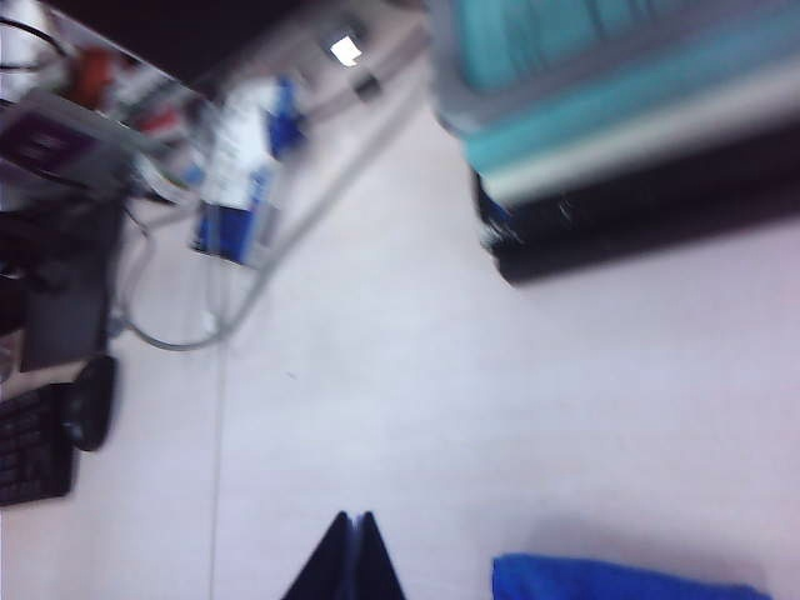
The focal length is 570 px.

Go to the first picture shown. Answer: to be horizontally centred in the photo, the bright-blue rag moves left.
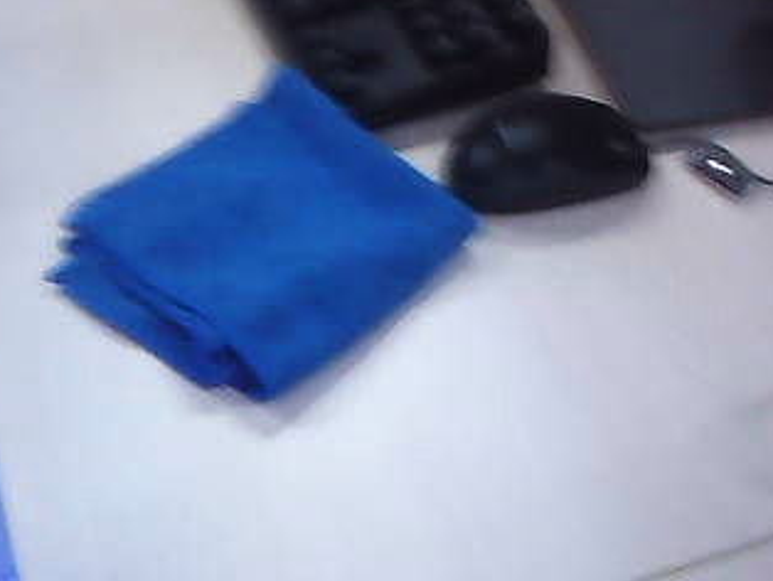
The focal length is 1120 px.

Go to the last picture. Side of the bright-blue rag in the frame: left.
